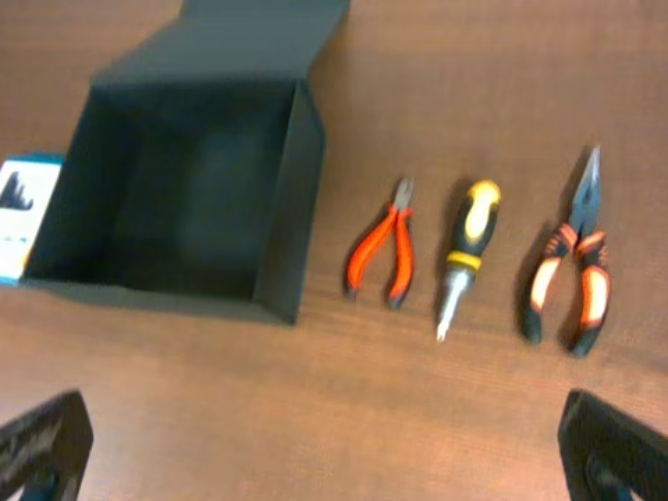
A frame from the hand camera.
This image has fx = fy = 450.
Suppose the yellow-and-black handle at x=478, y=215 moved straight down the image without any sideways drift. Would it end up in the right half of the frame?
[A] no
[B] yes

B

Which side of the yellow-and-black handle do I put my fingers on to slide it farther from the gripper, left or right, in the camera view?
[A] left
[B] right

A

